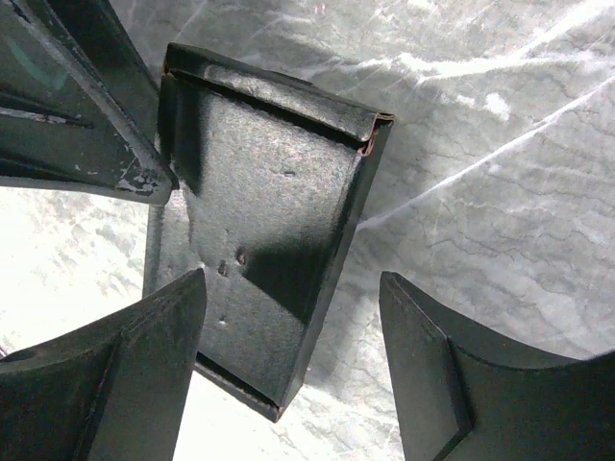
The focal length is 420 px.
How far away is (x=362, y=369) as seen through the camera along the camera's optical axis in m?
0.180

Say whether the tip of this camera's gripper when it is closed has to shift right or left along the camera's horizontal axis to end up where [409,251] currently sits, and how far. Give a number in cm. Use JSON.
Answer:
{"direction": "right", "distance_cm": 4.3}

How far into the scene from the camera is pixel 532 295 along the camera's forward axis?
137mm

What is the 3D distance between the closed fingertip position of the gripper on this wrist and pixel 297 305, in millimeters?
10

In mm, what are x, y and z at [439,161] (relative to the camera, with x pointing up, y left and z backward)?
(23, -44, -138)

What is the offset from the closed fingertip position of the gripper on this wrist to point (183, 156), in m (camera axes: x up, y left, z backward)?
(0.046, 0.041, -0.006)

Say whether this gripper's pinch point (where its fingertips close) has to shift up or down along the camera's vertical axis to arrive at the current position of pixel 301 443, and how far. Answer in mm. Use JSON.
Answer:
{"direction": "down", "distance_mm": 92}

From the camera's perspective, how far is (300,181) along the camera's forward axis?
0.135m

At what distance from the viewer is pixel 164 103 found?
15.0 cm

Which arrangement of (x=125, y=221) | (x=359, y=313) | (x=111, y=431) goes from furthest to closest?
(x=125, y=221) > (x=359, y=313) > (x=111, y=431)

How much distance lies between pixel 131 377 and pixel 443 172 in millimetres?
109

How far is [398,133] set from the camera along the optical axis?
0.141m

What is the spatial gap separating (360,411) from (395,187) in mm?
105

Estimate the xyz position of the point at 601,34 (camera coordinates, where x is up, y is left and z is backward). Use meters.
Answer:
(0.052, -0.077, -0.108)

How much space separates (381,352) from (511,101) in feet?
0.350

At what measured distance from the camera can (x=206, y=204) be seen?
0.516 feet

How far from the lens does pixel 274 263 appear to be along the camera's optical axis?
151 mm

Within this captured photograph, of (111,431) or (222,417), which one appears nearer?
(111,431)

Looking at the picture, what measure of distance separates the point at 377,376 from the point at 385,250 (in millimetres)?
58

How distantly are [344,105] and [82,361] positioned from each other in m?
0.092

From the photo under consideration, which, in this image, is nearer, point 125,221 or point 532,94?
point 532,94

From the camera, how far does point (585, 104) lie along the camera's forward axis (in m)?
0.114

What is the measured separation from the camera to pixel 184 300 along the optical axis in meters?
0.124

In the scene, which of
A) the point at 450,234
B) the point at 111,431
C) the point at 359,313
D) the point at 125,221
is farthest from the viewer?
the point at 125,221

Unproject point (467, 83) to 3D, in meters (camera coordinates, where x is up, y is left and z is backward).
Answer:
(0.045, -0.049, -0.126)

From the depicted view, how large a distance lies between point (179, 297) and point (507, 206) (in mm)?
105

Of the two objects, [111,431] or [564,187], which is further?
[564,187]
